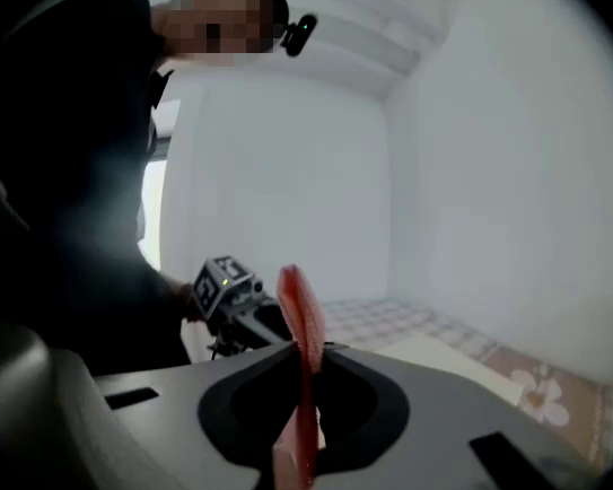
| which nearer the spot at pixel (x=209, y=317) vs the pink cloth located at (x=303, y=344) | the pink cloth located at (x=303, y=344) |
| direct distance the spot at pixel (x=193, y=326)–the pink cloth located at (x=303, y=344) | 74.2 cm |
| the spot at pixel (x=369, y=114) or the spot at pixel (x=278, y=201) in front | the spot at pixel (x=278, y=201) |
